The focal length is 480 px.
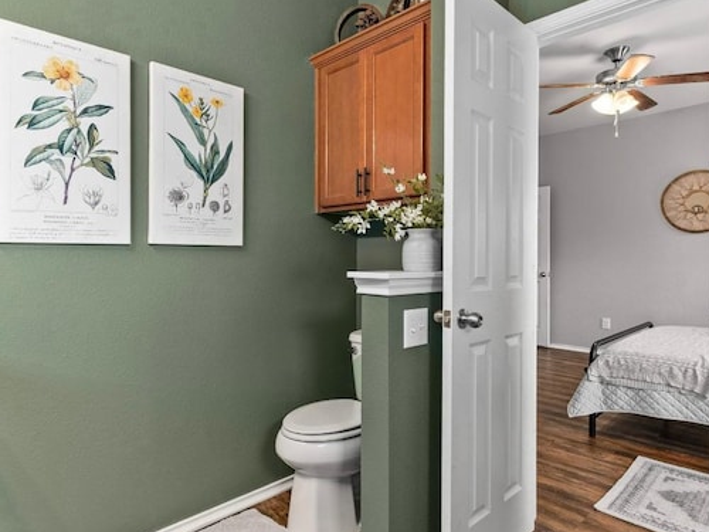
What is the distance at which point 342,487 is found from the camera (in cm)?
204

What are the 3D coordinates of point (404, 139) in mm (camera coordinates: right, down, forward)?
(223, -562, 2149)

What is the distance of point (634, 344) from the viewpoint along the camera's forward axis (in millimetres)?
3316

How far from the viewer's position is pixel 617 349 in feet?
10.4

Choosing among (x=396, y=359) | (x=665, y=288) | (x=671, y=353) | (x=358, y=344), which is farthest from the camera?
(x=665, y=288)

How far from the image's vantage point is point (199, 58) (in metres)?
2.05

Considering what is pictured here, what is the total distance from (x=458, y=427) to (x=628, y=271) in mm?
4791

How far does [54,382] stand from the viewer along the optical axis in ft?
5.50

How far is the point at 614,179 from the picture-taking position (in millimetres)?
5580

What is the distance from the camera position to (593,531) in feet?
6.79

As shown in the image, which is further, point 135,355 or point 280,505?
point 280,505

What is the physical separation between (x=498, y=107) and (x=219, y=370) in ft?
5.26

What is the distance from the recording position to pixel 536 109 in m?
2.07

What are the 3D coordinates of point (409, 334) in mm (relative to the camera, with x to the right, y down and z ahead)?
(186, 234, 1643)

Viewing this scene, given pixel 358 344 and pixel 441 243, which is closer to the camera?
pixel 441 243

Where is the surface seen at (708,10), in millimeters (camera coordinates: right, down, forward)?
(2139, -1544, 2985)

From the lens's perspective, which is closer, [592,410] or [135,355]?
[135,355]

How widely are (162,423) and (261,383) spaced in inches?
19.6

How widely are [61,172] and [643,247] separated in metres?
5.63

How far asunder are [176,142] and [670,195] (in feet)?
17.0

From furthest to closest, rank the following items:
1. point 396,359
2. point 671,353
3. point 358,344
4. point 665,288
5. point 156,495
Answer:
point 665,288 → point 671,353 → point 358,344 → point 156,495 → point 396,359

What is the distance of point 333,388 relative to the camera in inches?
104

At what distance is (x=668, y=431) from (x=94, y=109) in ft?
12.3
